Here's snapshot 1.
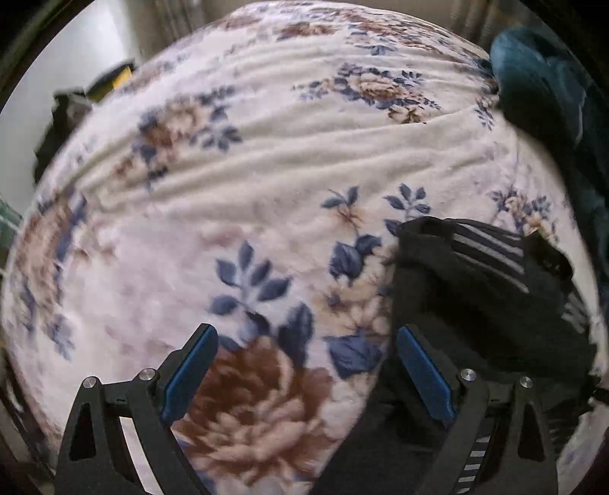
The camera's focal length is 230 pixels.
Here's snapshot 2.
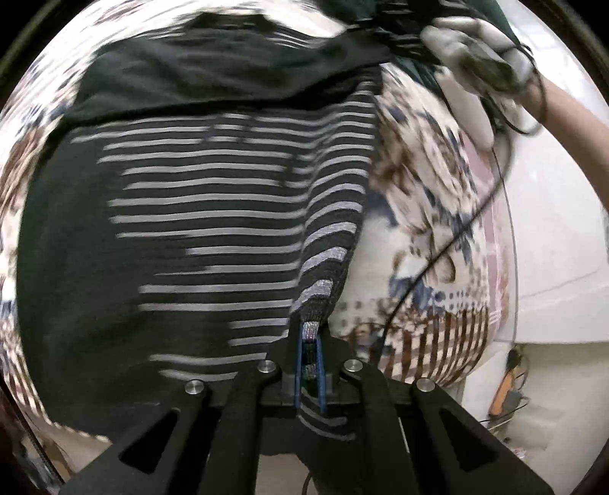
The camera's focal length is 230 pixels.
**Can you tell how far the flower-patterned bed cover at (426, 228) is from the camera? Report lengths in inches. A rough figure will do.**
11 in.

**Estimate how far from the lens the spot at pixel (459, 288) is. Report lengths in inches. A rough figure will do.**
12 in.

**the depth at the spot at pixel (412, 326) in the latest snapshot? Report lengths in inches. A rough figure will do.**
10 in.

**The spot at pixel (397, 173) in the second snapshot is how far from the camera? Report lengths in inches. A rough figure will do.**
11 in.

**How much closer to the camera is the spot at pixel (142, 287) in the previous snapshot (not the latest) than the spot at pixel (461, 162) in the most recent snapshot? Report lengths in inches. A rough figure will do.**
7 in.

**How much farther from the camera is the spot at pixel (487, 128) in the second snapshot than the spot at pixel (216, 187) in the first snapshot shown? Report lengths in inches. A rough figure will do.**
6 in.

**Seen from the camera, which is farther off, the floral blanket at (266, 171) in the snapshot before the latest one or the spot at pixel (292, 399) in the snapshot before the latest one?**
The floral blanket at (266, 171) in the snapshot before the latest one.

